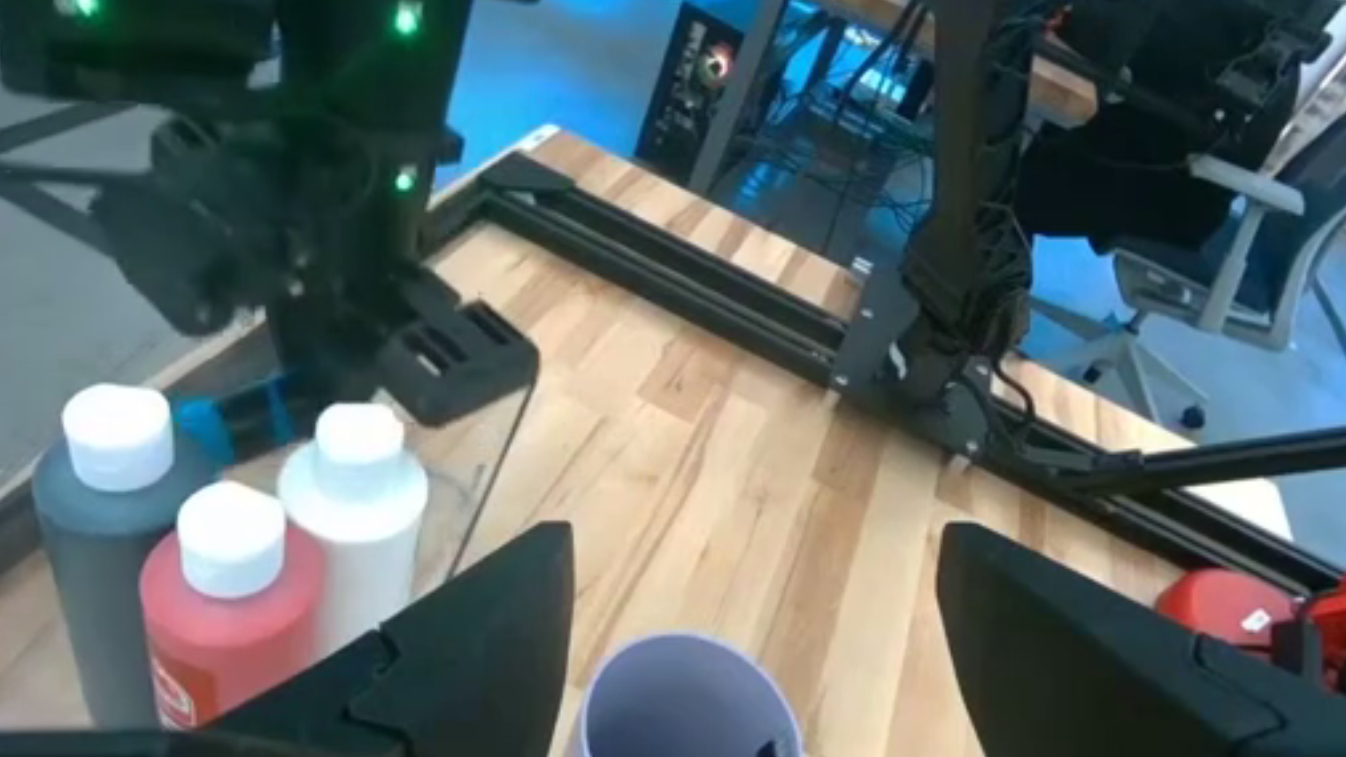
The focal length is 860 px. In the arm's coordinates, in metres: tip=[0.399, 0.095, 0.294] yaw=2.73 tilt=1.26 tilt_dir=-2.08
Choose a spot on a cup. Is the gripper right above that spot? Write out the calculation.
Cup: at (680, 710)
Where the gripper would land: below the picture
Gap right in the picture ~ 0.045 m
Gap up in the picture ~ 0.104 m
Picture right, in the arm's axes = (cos(yaw), sin(yaw)) = (cos(2.73), sin(2.73)) = (-0.916, 0.400)
Picture up, in the arm's axes = (-sin(yaw), cos(yaw)) = (-0.400, -0.916)
Move = gap right * picture right + gap up * picture up = 0.045 * (-0.916, 0.400) + 0.104 * (-0.400, -0.916) = (-0.083, -0.077) m
Target = tip + move = (0.399, 0.095) + (-0.083, -0.077) = (0.316, 0.018) m
Length of the move = sqrt((-0.083)**2 + (-0.077)**2) = 0.113 m
Lined up (within 0.02 m)? 0.113 >= 0.02, so no
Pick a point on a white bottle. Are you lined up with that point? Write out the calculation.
White bottle: at (351, 482)
Where the gripper would land: below the picture
Gap right in the picture ~ -0.084 m
Gap up in the picture ~ 0.124 m
Picture right, in the arm's axes = (cos(yaw), sin(yaw)) = (cos(2.73), sin(2.73)) = (-0.916, 0.400)
Picture up, in the arm's axes = (-sin(yaw), cos(yaw)) = (-0.400, -0.916)
Move = gap right * picture right + gap up * picture up = -0.084 * (-0.916, 0.400) + 0.124 * (-0.400, -0.916) = (0.027, -0.147) m
Target = tip + move = (0.399, 0.095) + (0.027, -0.147) = (0.426, -0.052) m
Length of the move = sqrt(0.027**2 + (-0.147)**2) = 0.149 m
Lined up (within 0.02 m)? 0.149 >= 0.02, so no
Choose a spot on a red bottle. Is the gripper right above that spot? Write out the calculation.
Red bottle: at (232, 575)
Where the gripper would land: below the picture
Gap right in the picture ~ -0.102 m
Gap up in the picture ~ 0.079 m
Picture right, in the arm's axes = (cos(yaw), sin(yaw)) = (cos(2.73), sin(2.73)) = (-0.916, 0.400)
Picture up, in the arm's axes = (-sin(yaw), cos(yaw)) = (-0.400, -0.916)
Move = gap right * picture right + gap up * picture up = -0.102 * (-0.916, 0.400) + 0.079 * (-0.400, -0.916) = (0.062, -0.113) m
Target = tip + move = (0.399, 0.095) + (0.062, -0.113) = (0.461, -0.018) m
Length of the move = sqrt(0.062**2 + (-0.113)**2) = 0.129 m
Lined up (within 0.02 m)? 0.129 >= 0.02, so no
